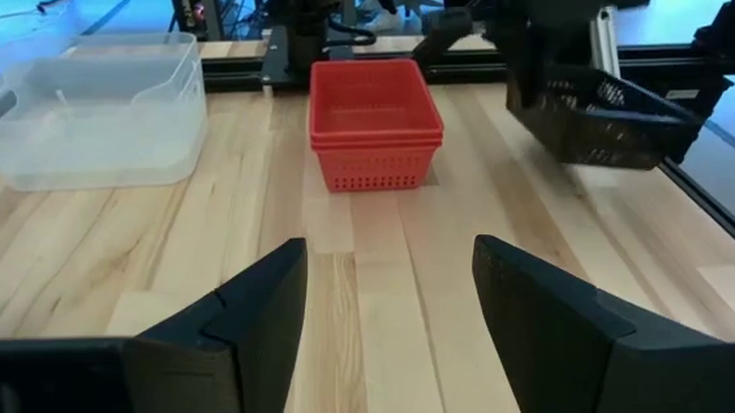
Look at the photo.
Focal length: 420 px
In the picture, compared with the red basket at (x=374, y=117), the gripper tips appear lower.
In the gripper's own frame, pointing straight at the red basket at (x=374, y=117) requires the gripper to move down.
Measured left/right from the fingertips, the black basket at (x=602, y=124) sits 19.5 centimetres right.
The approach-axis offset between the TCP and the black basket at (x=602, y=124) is 24.3 centimetres.
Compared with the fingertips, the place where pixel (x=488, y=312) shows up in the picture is lower.
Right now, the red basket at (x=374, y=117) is 38.8 centimetres from the gripper tips.
